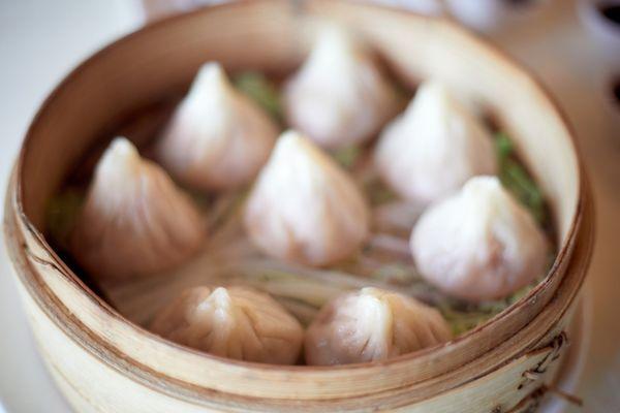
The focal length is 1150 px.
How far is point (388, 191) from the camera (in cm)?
45.2
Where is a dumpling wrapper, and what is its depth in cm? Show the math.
Position in the image: (231, 324)
Endpoints: (159, 312), (302, 338)
Apparent span = √((302 - 159)² + (338 - 312)²) = 145 px
Real span ≈ 4.7 cm
Distance from the camera = focal length · real span / apparent span = 1150 · 4.7 / 145 = 37.3 cm
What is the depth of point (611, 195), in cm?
48.9
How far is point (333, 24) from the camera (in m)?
0.48
